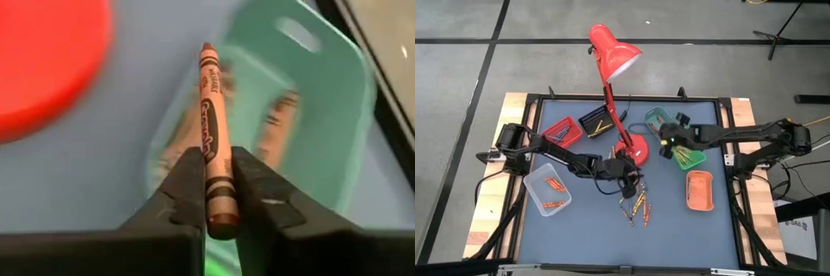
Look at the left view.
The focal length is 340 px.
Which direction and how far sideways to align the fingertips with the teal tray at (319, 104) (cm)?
right 8.7 centimeters
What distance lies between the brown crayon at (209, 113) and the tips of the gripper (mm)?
roughly 19 millimeters
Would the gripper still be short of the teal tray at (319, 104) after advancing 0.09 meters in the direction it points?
yes
